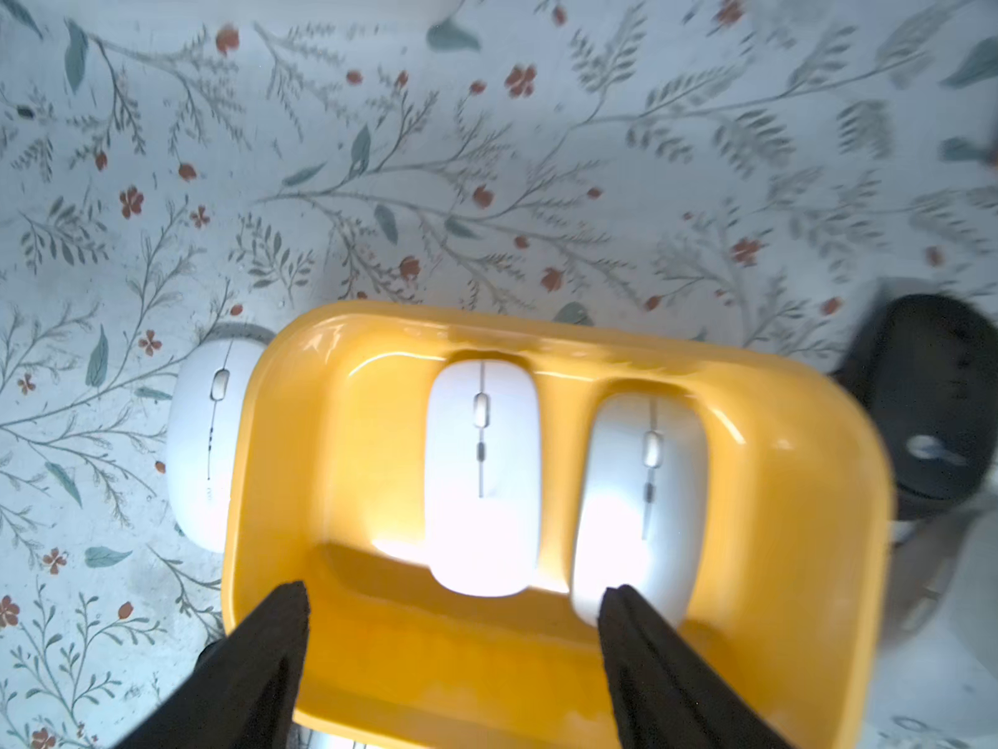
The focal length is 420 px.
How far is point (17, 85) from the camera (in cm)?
25.8
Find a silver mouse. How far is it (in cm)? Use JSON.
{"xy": [640, 499], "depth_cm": 19.3}
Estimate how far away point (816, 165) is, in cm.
20.9
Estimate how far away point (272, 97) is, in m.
0.24
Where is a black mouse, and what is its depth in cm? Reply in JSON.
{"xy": [934, 403], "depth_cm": 18.5}
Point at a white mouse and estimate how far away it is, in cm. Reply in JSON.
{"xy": [479, 479], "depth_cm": 20.0}
